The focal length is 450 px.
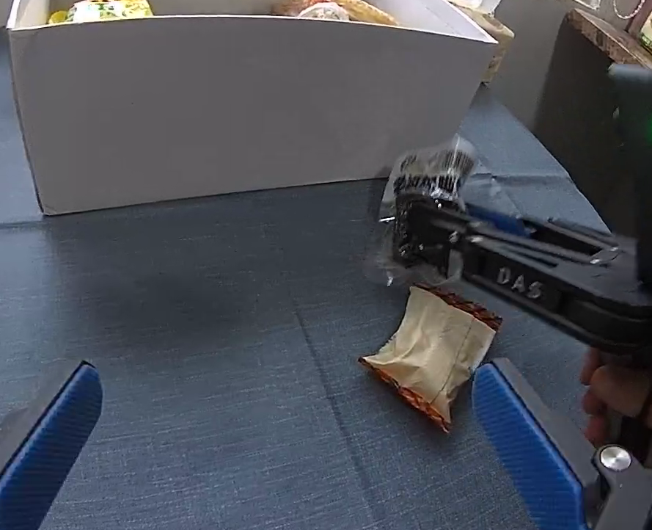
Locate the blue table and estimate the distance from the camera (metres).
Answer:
(190,348), 0.209 metres

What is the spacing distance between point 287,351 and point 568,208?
1.006 ft

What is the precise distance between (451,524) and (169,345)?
0.163m

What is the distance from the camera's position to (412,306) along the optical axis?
25.0cm

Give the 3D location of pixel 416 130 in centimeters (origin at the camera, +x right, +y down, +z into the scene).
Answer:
(6.3, -9.1, 29.5)

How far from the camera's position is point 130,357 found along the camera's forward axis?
197 mm

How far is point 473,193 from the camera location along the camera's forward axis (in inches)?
13.60

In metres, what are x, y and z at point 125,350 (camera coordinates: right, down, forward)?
(-0.094, 0.042, 0.198)

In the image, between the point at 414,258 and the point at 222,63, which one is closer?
the point at 222,63

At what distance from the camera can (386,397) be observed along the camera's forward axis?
22.2cm

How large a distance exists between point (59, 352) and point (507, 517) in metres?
0.238

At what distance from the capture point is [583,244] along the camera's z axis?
212 mm

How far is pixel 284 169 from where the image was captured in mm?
278

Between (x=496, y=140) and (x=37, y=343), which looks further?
(x=496, y=140)

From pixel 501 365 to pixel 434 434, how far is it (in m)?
0.126

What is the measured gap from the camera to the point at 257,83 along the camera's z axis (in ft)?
0.706

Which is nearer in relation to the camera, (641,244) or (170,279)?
(641,244)

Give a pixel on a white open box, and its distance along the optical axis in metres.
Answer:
(226,106), 0.220 metres

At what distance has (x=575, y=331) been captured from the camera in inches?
5.81
